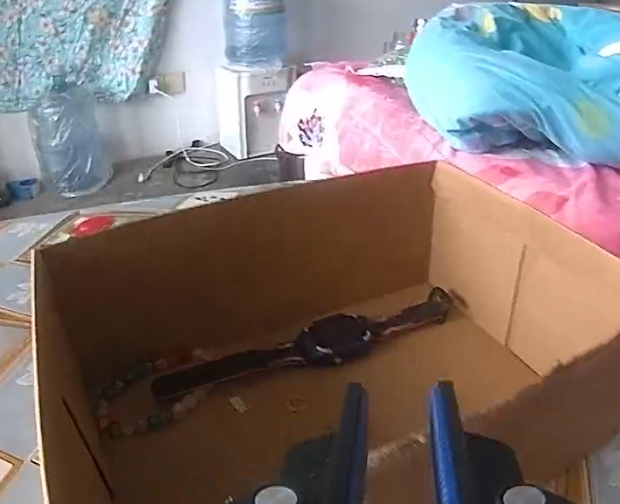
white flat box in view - no
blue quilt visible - yes
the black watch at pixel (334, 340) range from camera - 15 inches
